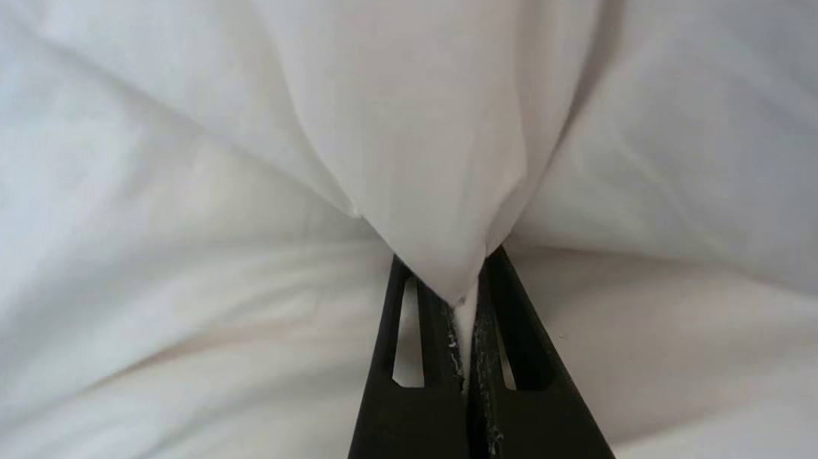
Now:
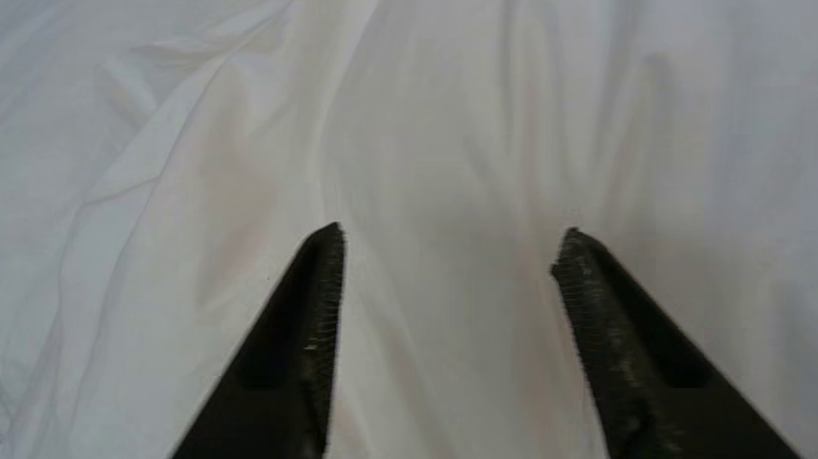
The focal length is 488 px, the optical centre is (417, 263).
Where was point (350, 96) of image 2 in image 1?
out of view
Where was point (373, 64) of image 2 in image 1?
out of view
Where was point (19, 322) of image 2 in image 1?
out of view
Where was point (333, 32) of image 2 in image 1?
out of view
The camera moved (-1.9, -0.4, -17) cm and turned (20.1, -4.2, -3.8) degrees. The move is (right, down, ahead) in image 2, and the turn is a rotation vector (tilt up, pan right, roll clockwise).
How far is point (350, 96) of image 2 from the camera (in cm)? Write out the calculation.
Same point in image 1: out of view, so can't triangulate
Depth by eye ≈ 23.2 cm
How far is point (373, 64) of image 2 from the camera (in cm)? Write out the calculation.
Same point in image 1: out of view, so can't triangulate
Depth by eye ≈ 23.0 cm
